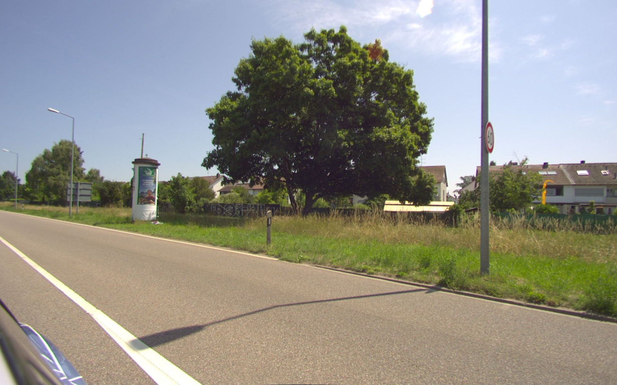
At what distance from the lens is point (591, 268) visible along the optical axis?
6309 mm

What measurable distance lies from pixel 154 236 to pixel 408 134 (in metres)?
15.3

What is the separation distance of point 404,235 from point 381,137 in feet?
30.5

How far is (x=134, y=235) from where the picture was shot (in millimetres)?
14530

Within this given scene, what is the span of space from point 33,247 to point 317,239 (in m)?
9.31

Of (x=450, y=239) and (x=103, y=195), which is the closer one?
(x=450, y=239)

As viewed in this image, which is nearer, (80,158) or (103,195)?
(103,195)

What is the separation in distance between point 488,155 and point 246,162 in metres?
20.6

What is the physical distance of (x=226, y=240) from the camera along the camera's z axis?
1045 cm

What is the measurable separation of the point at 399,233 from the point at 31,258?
35.3 feet

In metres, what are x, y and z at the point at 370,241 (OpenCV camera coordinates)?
(2.25, 1.65, 10.86)

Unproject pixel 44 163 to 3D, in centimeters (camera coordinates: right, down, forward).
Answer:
(-5582, -583, 6897)

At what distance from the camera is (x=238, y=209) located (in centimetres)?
3726

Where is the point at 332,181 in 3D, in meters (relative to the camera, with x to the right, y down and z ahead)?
(2.63, -0.89, 29.15)

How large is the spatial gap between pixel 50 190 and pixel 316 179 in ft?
222

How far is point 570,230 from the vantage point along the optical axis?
798 cm

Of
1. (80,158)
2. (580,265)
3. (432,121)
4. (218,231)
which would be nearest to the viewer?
(580,265)

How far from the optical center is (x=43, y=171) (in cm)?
7003

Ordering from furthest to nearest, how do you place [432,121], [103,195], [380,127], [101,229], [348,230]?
[103,195] > [432,121] > [380,127] > [101,229] > [348,230]

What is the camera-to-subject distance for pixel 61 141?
235 ft

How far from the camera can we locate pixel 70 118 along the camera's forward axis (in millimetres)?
26805

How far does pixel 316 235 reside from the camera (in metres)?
13.1

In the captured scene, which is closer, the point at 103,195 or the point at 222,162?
the point at 222,162
